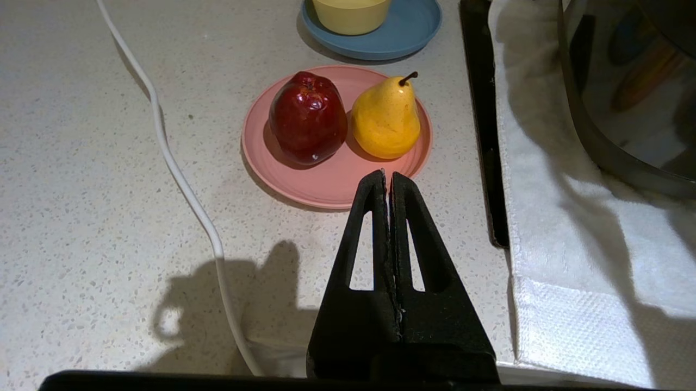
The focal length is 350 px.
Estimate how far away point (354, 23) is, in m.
0.441
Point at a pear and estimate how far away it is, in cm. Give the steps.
Location: (385, 114)
Edge pixels: (383, 81), (387, 158)
Span in pixels = √((387 - 383)² + (158 - 81)²) = 77 px
True span ≈ 7.4 cm
Distance = focal length × true span / span in pixels = 350 × 7.4 / 77 = 33.6 cm
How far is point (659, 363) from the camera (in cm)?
26.5
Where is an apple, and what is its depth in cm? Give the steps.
Location: (308, 121)
Edge pixels: (288, 81), (329, 156)
Span in pixels = √((329 - 288)² + (156 - 81)²) = 85 px
True span ≈ 7.8 cm
Distance = focal length × true span / span in pixels = 350 × 7.8 / 85 = 32.1 cm
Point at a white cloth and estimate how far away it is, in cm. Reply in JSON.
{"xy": [602, 237], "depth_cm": 32.1}
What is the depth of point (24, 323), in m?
0.270
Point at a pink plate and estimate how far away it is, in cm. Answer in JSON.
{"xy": [319, 185], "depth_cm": 34.1}
